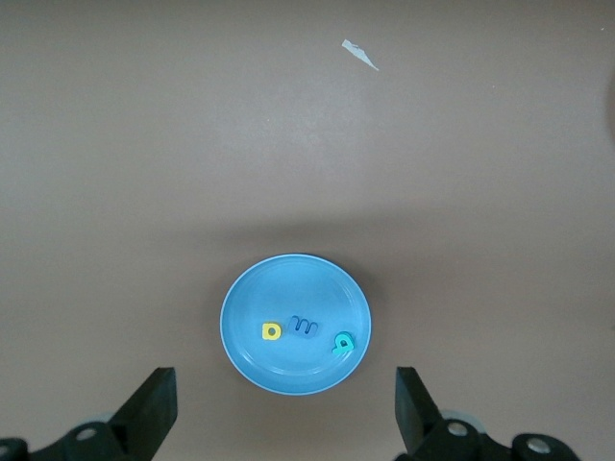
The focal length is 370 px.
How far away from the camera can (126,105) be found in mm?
466

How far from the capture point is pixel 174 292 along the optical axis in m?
0.509

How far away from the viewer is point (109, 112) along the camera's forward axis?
46.7 cm

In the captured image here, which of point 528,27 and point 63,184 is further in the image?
point 63,184

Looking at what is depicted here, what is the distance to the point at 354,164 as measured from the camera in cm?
48.0

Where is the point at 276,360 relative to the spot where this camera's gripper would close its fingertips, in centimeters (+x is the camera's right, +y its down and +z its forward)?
(-3.8, 11.4, 35.6)

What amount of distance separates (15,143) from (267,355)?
43.0 centimetres

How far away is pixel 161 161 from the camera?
47.8 cm

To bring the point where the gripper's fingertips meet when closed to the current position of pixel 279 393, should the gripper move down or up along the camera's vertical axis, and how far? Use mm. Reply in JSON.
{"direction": "down", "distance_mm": 154}

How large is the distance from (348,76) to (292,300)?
0.298m

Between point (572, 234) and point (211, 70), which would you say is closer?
point (211, 70)

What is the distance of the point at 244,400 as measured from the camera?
537 mm

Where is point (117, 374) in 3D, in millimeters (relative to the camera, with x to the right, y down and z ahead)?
(-276, 200, 530)

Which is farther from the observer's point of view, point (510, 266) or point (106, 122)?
point (510, 266)

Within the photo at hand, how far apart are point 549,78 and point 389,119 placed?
0.205 metres

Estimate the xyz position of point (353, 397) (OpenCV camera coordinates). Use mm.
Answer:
(62, 235, 536)

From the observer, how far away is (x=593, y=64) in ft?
1.505

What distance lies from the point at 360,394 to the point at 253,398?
0.156 m

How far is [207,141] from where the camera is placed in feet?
1.554

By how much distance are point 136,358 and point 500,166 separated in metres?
0.561

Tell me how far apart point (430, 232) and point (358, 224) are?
0.314 feet

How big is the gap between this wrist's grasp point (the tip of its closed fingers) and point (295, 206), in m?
0.339

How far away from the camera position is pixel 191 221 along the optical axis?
492 millimetres

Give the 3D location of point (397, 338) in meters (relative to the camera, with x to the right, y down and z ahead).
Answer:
(0.122, 0.146, 0.521)

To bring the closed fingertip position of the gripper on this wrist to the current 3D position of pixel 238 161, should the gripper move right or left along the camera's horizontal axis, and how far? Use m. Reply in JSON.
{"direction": "left", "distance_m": 0.082}
